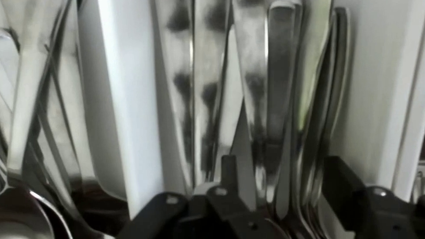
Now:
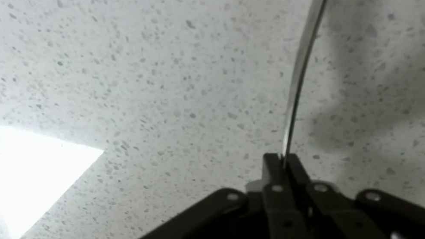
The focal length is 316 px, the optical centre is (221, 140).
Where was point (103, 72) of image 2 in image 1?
out of view
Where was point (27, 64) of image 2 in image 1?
out of view
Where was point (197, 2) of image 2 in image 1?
out of view
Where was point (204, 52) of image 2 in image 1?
out of view
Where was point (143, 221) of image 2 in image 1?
out of view
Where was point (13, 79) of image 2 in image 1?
out of view
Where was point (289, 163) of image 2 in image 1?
on the gripper
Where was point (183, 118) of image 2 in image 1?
out of view
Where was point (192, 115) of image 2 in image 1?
out of view
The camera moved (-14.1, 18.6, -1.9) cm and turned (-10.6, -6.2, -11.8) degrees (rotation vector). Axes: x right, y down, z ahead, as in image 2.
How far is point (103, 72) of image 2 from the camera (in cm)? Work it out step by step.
Match in image 1: out of view, so can't triangulate
Depth ≈ 18.1 cm
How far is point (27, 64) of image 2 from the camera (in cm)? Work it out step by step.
Match in image 1: out of view, so can't triangulate
Depth ≈ 19.0 cm
